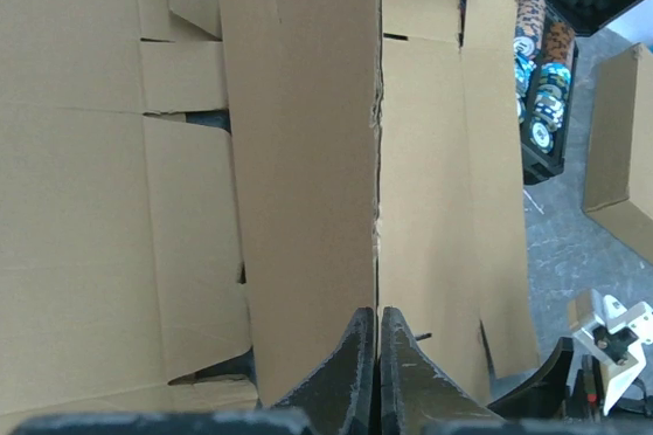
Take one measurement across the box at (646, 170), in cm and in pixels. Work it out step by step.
Real size ≈ 29.1 cm
Edges: (645, 47), (647, 260)
Apparent size = √((647 − 645)² + (260 − 47)²) = 213 px
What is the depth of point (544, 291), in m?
0.560
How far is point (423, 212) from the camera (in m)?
0.439
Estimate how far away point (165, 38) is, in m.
0.356
